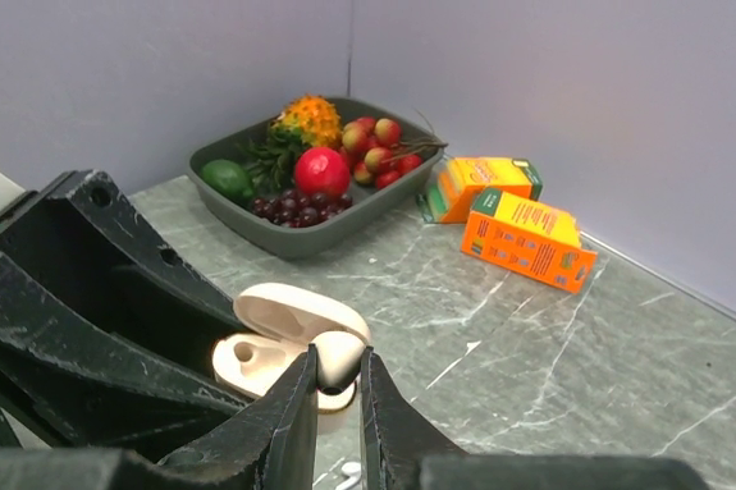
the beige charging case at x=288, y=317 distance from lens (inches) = 7.2
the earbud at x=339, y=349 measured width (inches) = 0.5
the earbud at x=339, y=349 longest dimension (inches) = 0.7
